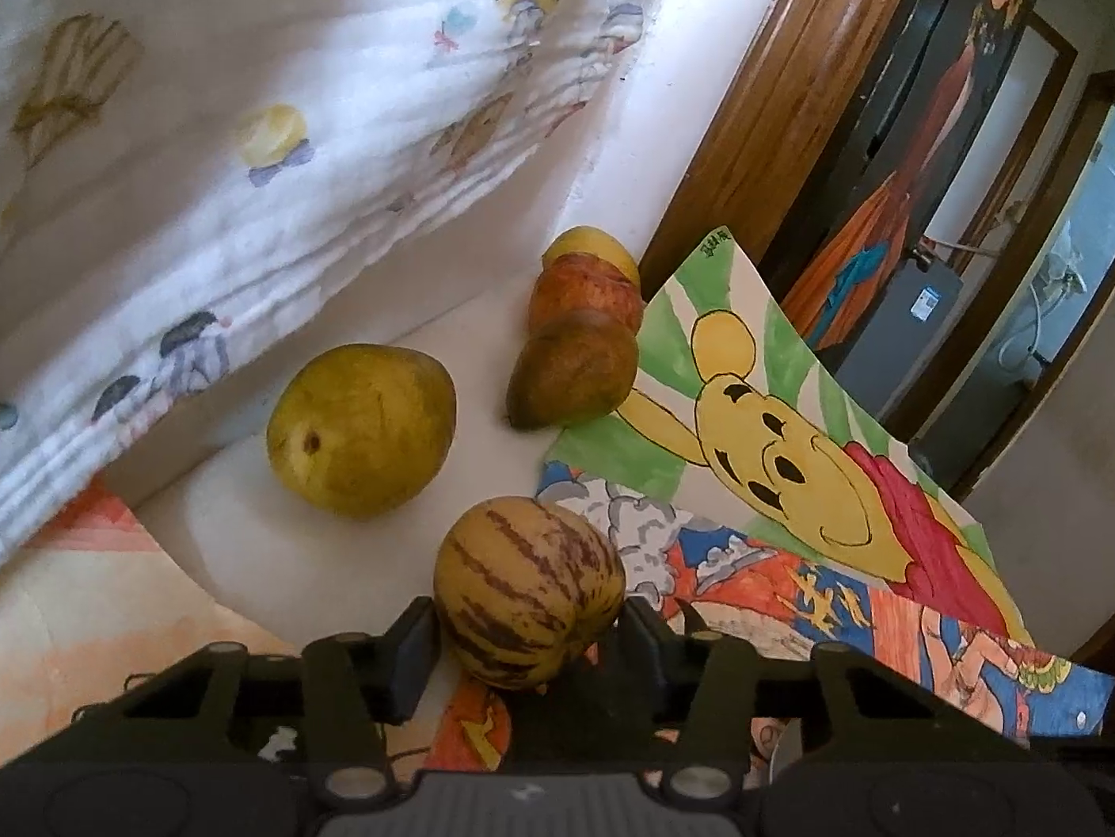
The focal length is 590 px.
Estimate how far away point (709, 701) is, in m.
0.080
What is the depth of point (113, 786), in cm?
4.7
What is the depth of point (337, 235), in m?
0.133
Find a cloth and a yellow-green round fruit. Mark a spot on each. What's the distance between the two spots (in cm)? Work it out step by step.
Cloth: pixel (160, 135), depth ≈ 7.8 cm
Yellow-green round fruit: pixel (363, 425), depth ≈ 16.0 cm
Difference across the image ≈ 5.2 cm
Depth difference = 16.0 − 7.8 = 8.2 cm
Straight-line distance = √(difference across the image² + depth difference²) = √(5.2² + 8.2²) = 9.7 cm
